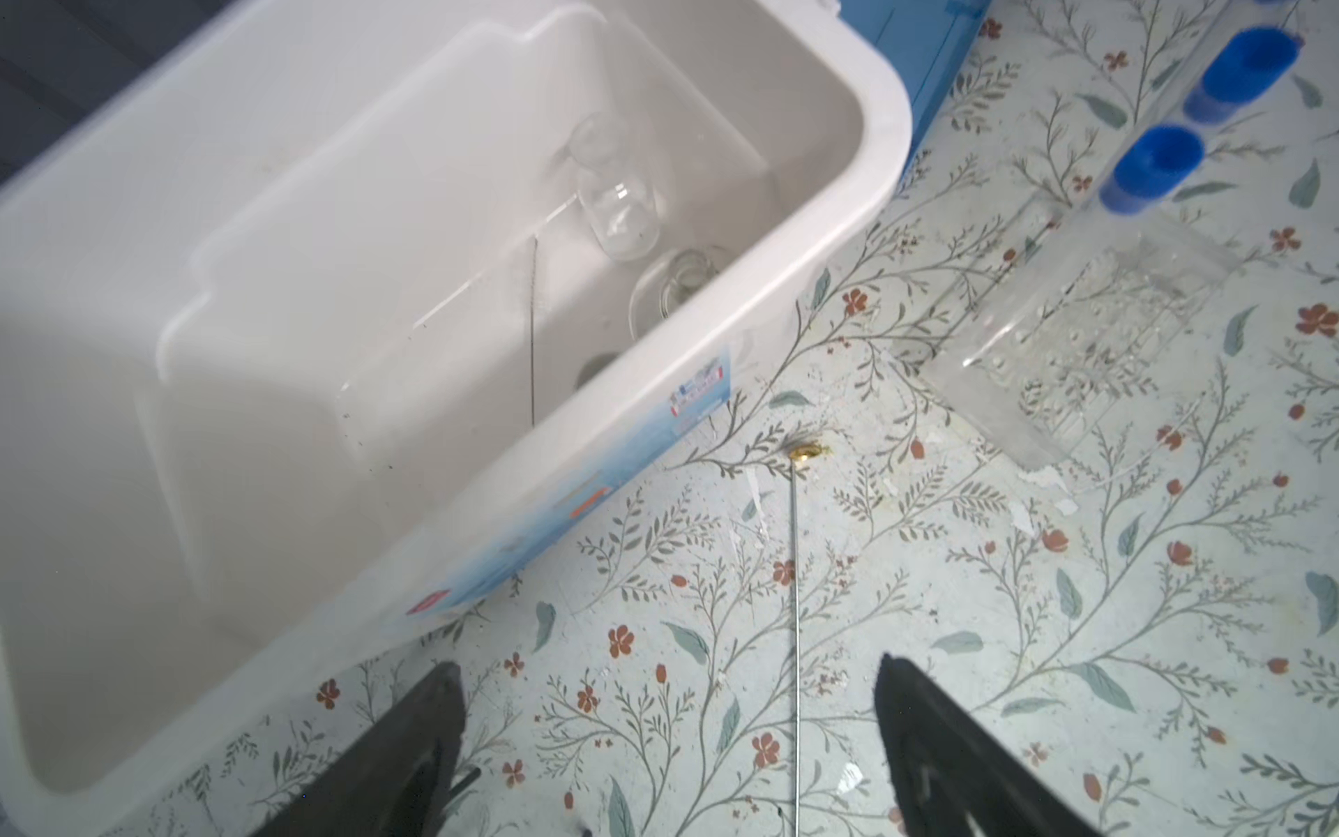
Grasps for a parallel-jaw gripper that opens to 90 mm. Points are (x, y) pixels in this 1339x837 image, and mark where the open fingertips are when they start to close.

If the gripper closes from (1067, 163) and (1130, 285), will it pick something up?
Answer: Yes

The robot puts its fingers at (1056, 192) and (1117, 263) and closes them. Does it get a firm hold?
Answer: Yes

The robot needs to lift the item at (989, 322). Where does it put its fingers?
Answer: [[1073, 156], [1178, 239]]

